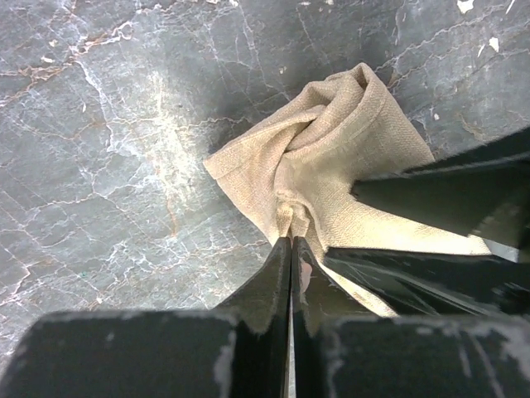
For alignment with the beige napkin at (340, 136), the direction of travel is right.
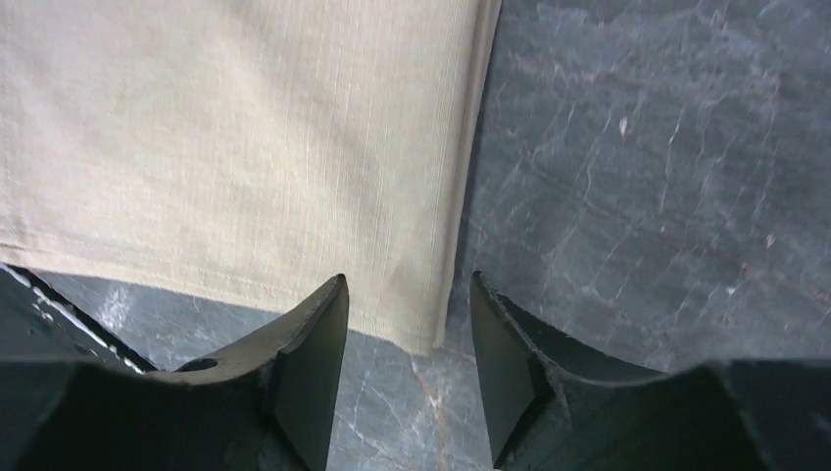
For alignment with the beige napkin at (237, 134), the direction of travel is left.
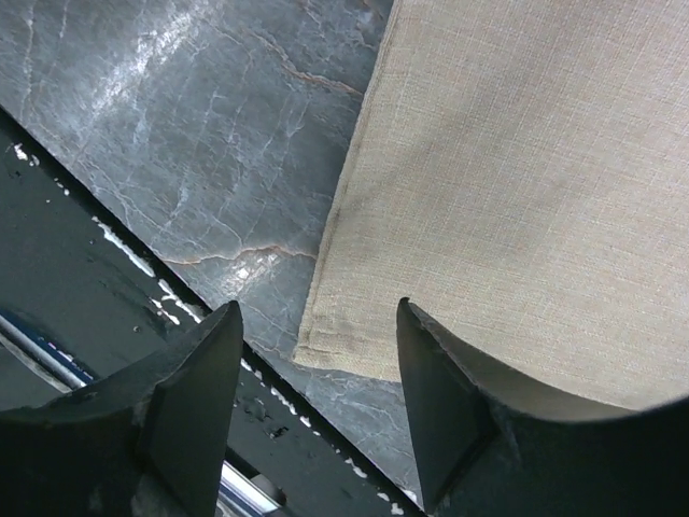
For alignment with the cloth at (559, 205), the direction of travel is right.
